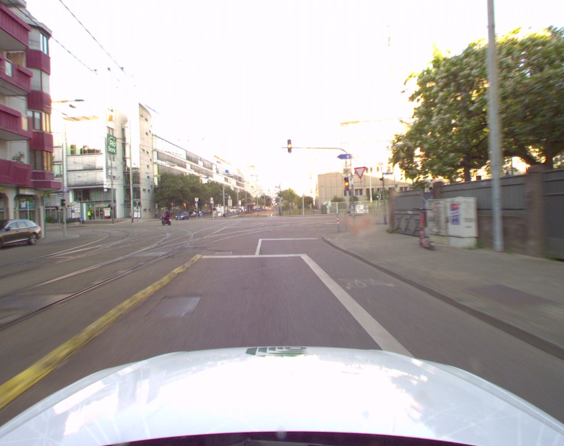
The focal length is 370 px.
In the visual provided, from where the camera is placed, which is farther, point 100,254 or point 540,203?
point 100,254

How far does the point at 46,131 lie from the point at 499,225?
2800 cm

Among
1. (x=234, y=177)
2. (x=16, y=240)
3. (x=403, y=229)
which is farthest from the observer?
(x=234, y=177)

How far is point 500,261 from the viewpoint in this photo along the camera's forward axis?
821 cm

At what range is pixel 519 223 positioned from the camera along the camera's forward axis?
881cm

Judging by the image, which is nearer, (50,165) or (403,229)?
(403,229)

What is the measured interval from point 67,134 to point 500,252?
83655 mm

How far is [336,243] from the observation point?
15.0m

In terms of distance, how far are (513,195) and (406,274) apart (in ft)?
11.7

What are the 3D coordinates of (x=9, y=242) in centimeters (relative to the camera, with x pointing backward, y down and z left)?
(-1851, 94, 1389)

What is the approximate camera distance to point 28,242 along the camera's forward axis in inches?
797

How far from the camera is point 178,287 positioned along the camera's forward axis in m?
7.46

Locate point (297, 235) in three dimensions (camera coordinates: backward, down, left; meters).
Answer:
(-20.43, 0.64, -0.79)

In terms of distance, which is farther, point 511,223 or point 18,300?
point 511,223

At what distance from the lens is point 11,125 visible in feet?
65.7

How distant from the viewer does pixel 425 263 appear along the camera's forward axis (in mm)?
8938

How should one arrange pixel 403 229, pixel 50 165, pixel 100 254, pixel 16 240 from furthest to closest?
pixel 50 165 → pixel 16 240 → pixel 403 229 → pixel 100 254

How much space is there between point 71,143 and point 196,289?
80921 millimetres

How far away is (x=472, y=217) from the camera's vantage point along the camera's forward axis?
1033cm

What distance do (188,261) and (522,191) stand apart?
8943mm

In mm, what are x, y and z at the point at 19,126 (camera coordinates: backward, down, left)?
(-20665, -5493, 15139)

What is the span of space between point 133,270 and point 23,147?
19785 millimetres

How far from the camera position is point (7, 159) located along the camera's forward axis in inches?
871
